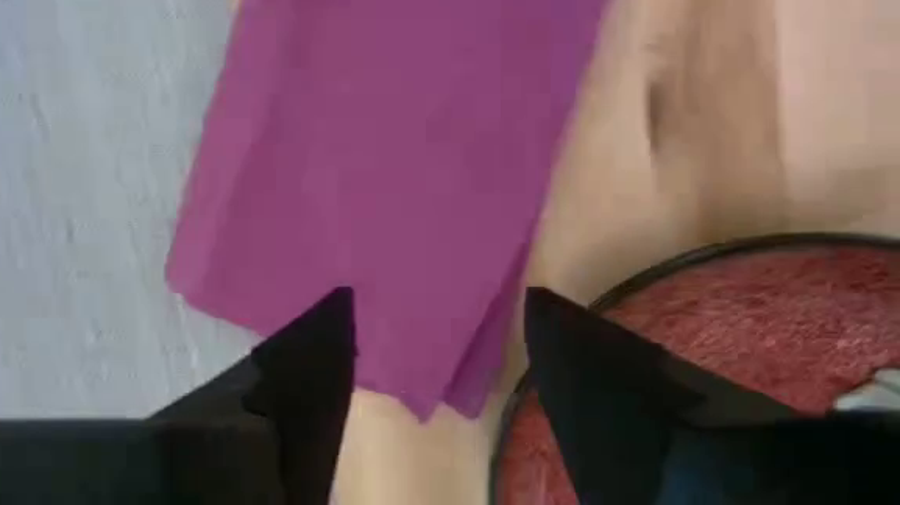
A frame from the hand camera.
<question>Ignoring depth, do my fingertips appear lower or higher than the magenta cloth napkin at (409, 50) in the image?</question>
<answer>Lower.</answer>
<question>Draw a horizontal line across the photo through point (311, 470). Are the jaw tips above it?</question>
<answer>Yes.</answer>
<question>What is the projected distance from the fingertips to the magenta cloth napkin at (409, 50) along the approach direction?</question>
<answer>~10.6 centimeters.</answer>
